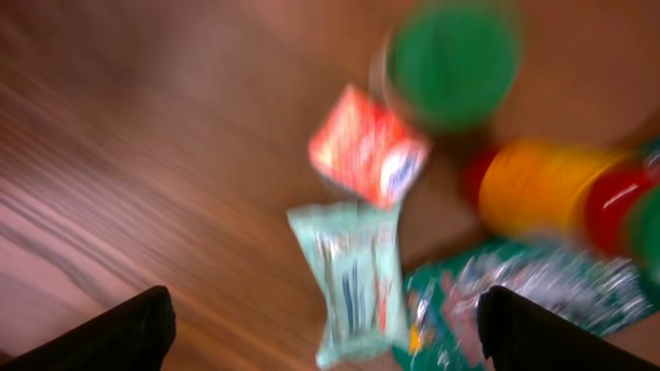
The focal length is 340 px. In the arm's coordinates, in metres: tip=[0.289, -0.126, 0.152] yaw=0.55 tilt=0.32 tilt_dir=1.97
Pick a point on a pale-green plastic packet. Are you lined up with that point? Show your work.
Pale-green plastic packet: at (344, 232)
Spot straight below the gripper: (318, 199)
Gap right in the image ≈ 0.018 m
Gap up in the image ≈ -0.018 m
Image right, in the arm's axes = (cos(yaw), sin(yaw)) = (cos(0.55), sin(0.55)) = (0.853, 0.523)
Image up, in the arm's axes = (-sin(yaw), cos(yaw)) = (-0.523, 0.853)
Move = gap right × image right + gap up × image up = 0.018 × (0.853, 0.523) + (-0.018) × (-0.523, 0.853) = (0.025, -0.006) m
Target = tip + move = (0.289, -0.126) + (0.025, -0.006) = (0.314, -0.132) m
Length of the move = √(0.025² + (-0.006)²) = 0.026 m
Lined up (within 0.02 m)? 0.026 ≥ 0.02, so no
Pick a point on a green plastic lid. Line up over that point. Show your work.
Green plastic lid: at (452, 66)
Spot straight below the gripper: (318, 199)
Gap right in the image ≈ 0.066 m
Gap up in the image ≈ 0.084 m
Image right, in the arm's axes = (cos(yaw), sin(yaw)) = (cos(0.55), sin(0.55)) = (0.853, 0.523)
Image up, in the arm's axes = (-sin(yaw), cos(yaw)) = (-0.523, 0.853)
Move = gap right × image right + gap up × image up = 0.066 × (0.853, 0.523) + 0.084 × (-0.523, 0.853) = (0.012, 0.106) m
Target = tip + move = (0.289, -0.126) + (0.012, 0.106) = (0.301, -0.020) m
Length of the move = √(0.012² + 0.106²) = 0.107 m
Lined up to begin with (within 0.02 m)? 0.107 ≥ 0.02, so no
